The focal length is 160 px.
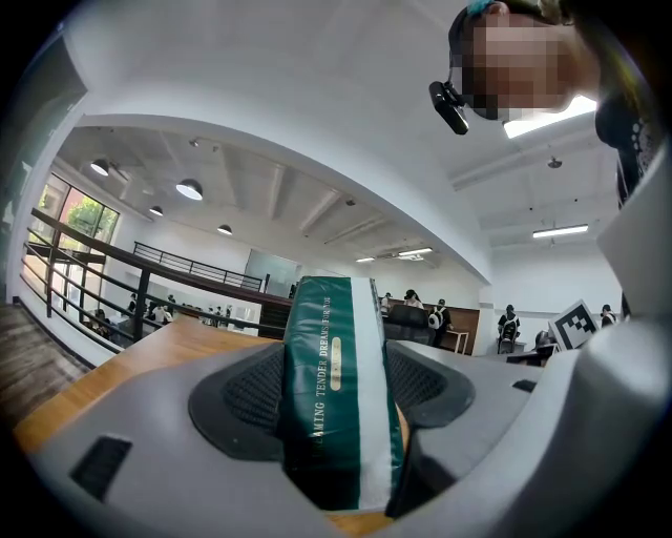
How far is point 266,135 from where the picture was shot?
104.4cm

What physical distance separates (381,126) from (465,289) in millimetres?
4745

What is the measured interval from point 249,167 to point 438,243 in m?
4.63

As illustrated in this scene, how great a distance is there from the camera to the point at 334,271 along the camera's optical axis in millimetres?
7172

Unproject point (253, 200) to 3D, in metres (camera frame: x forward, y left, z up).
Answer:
(5.054, 2.909, 2.327)

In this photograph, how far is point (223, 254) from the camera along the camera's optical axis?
5.39 meters

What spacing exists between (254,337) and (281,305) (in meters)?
0.31

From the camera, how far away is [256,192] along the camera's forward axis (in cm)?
459.3

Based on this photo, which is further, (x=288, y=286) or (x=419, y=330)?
(x=288, y=286)

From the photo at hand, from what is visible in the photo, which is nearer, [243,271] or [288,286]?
[243,271]

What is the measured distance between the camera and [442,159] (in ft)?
6.84

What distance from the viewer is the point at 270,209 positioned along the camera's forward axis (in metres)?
5.55

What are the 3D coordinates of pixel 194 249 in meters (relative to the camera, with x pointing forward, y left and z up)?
(4.908, 5.409, 0.606)

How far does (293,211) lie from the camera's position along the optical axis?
5582 millimetres

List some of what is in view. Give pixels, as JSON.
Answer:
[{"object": "packet", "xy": [336, 405]}]

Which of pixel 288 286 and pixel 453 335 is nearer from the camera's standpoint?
pixel 453 335

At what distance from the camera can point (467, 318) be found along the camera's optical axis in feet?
11.97

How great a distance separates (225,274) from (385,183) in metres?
6.30
